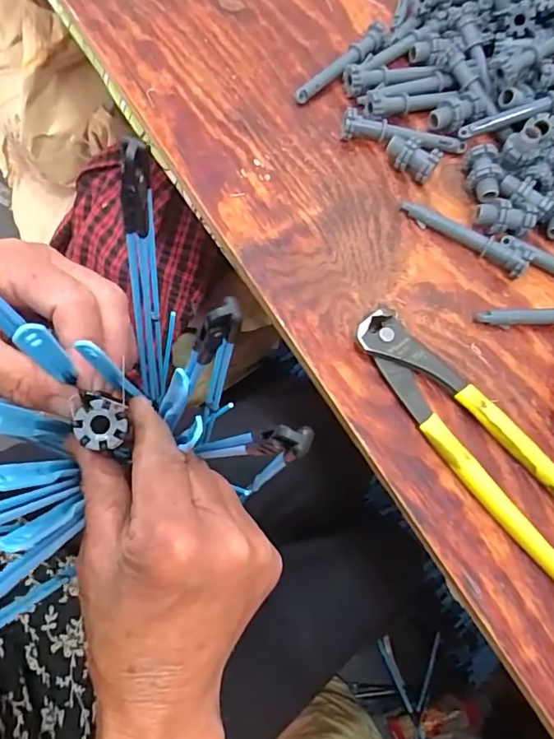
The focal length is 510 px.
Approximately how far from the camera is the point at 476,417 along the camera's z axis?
12.44 inches

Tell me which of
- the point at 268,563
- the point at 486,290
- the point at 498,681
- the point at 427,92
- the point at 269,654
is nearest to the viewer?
the point at 268,563

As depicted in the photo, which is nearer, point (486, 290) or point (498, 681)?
point (486, 290)

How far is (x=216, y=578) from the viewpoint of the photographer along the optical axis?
202 millimetres

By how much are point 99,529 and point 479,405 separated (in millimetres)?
226

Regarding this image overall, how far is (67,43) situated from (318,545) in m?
0.707

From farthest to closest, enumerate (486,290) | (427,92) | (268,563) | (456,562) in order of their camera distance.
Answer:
(427,92), (486,290), (456,562), (268,563)

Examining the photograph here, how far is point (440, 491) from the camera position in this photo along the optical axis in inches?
12.04

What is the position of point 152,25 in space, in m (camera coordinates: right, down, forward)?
(-0.101, -0.280, 0.415)

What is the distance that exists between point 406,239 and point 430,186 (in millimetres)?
51

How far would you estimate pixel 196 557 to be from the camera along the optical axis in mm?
197

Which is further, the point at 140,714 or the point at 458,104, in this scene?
the point at 458,104

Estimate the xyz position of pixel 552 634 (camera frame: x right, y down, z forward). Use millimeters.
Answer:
(155, 149, 287)

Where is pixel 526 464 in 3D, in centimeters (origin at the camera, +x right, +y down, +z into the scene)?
(15.0, 5.7, 30.7)

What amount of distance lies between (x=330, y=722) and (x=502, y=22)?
86.8 cm

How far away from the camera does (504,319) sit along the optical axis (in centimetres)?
34.3

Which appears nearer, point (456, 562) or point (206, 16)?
point (456, 562)

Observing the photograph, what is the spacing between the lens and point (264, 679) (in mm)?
452

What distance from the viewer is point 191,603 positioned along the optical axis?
200 millimetres

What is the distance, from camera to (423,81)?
0.409 m

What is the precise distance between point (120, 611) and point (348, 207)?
0.294m

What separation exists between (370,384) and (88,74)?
0.663 meters

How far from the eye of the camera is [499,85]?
0.390 m
